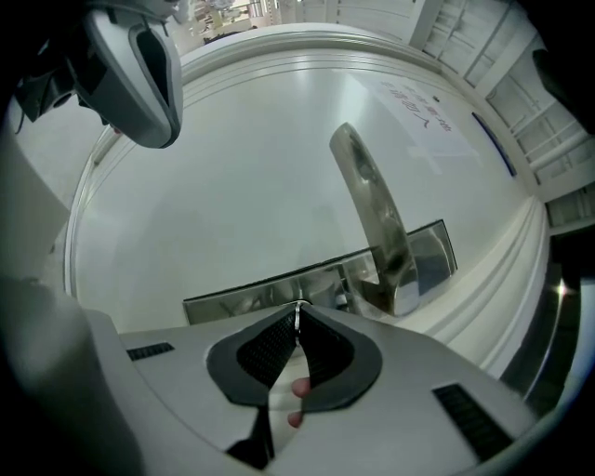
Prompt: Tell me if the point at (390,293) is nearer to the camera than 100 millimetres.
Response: yes

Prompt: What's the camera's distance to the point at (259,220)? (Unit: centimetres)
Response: Somewhere near 14.3 centimetres.

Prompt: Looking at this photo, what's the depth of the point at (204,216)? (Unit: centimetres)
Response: It's 14.8 centimetres away.

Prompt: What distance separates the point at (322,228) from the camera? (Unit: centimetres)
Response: Roughly 13.8 centimetres from the viewpoint.

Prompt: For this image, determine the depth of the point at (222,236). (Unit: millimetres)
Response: Roughly 142 millimetres.

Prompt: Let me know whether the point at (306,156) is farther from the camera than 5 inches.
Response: yes

